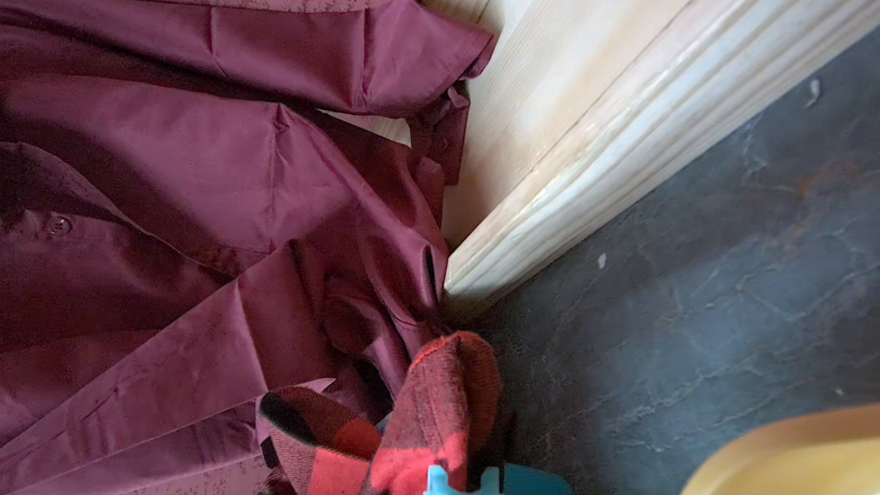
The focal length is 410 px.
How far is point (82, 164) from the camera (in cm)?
30.9
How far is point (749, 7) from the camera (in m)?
0.12
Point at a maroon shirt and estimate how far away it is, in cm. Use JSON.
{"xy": [160, 248], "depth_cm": 32.3}
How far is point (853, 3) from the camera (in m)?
0.12
